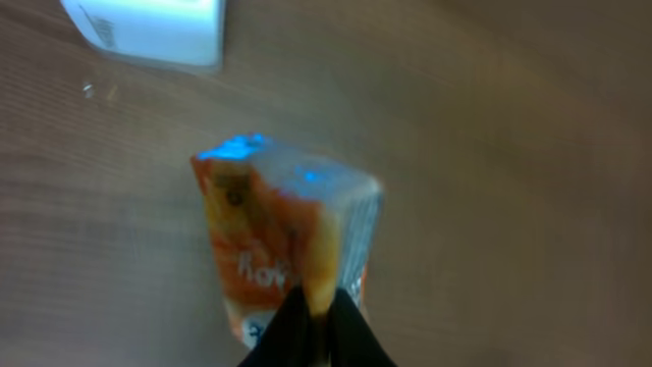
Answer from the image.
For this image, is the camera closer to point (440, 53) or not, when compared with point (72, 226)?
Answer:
no
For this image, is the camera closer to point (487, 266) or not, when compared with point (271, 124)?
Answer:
no
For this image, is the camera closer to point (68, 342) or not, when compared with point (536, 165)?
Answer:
yes
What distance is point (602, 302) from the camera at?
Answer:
It's about 34.9 centimetres away.
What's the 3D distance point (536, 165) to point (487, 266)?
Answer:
About 11.6 centimetres.
